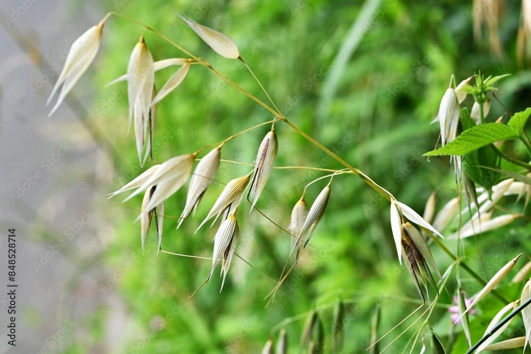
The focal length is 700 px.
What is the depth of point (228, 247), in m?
0.173
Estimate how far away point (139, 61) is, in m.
0.171
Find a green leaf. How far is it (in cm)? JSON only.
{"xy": [477, 139], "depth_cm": 16.5}
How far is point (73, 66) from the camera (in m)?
0.179
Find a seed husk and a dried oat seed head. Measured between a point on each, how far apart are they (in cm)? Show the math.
Seed husk: at (263, 165), depth ≈ 17.0 cm
Dried oat seed head: at (77, 62), depth ≈ 17.9 cm
Offset across the image ≈ 5.5 cm
Depth offset = 17.9 − 17.0 = 0.9 cm
Distance = √(offset across the image² + depth offset²) = √(5.5² + 0.9²) = 5.6 cm
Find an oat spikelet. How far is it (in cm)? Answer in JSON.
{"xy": [139, 92], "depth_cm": 16.8}
